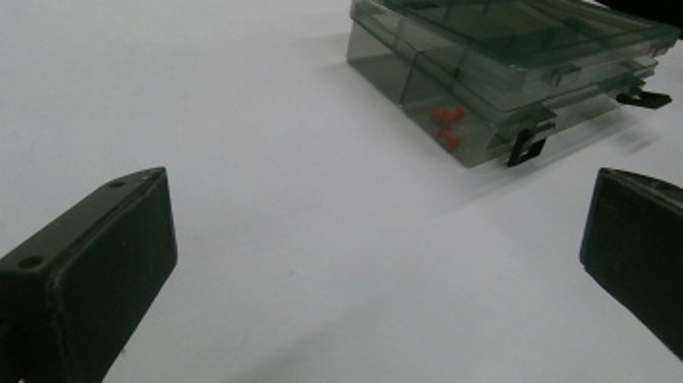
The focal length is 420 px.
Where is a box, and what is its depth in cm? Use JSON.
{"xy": [504, 61], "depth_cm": 20.8}
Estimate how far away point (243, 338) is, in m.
0.148
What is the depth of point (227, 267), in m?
0.167
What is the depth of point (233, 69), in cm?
27.3
